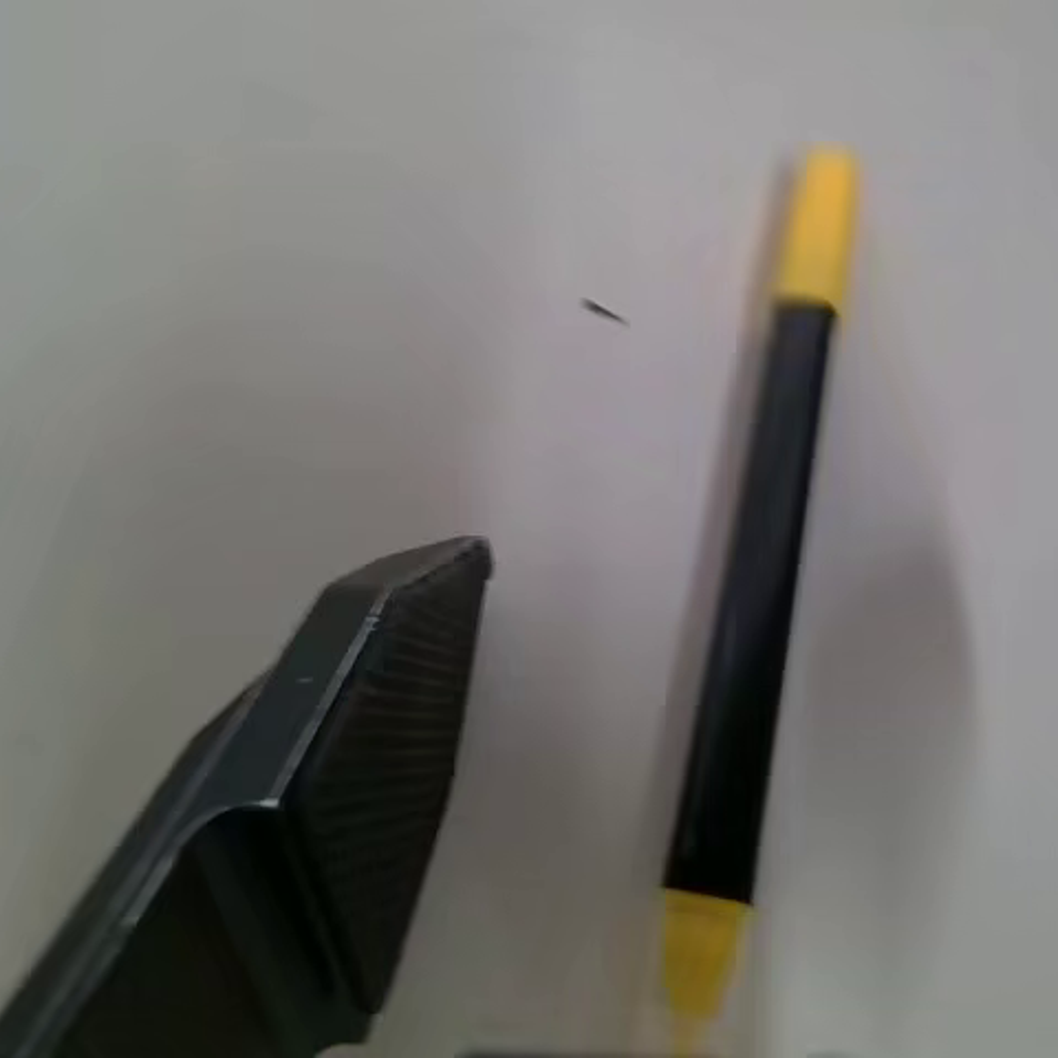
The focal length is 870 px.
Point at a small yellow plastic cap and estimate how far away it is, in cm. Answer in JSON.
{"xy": [821, 232], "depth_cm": 13.3}
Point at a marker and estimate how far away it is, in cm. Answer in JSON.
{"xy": [713, 865], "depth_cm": 10.2}
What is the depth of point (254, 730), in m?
0.062
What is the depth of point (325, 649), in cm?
6.8
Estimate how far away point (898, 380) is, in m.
0.138
